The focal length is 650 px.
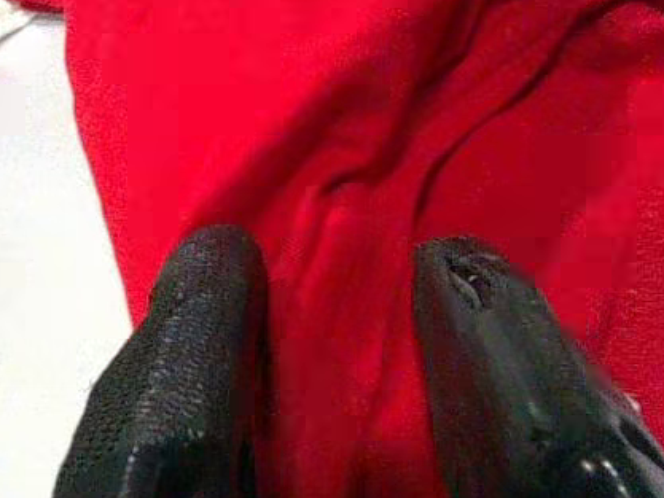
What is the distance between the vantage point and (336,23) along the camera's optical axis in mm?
121

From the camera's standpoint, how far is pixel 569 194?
126 mm

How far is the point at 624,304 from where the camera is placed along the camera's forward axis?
0.371 ft

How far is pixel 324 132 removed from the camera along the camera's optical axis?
0.12 meters

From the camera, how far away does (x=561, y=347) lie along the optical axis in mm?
68

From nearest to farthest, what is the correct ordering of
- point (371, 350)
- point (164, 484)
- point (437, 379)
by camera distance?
point (164, 484) → point (437, 379) → point (371, 350)

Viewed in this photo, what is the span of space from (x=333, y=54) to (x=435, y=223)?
0.124 ft

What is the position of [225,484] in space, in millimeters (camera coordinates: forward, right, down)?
(61, -10, 22)

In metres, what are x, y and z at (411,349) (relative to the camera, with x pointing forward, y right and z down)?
(0.103, 0.012, 0.016)

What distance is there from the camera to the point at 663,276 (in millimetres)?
114

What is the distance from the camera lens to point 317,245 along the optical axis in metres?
0.11

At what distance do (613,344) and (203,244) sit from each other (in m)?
0.07

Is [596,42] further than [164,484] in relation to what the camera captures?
Yes

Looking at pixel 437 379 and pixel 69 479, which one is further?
pixel 437 379

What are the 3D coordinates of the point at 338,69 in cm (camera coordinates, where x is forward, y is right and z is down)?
(11.4, 0.1, -3.2)

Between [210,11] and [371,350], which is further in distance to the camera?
[210,11]

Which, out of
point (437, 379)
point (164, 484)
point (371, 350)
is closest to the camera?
point (164, 484)

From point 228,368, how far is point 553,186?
85 millimetres

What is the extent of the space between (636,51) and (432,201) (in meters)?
0.05

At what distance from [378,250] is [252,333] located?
4.5cm

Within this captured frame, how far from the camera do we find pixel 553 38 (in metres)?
0.14

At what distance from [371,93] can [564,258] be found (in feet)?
0.15

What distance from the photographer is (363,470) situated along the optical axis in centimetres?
9.5
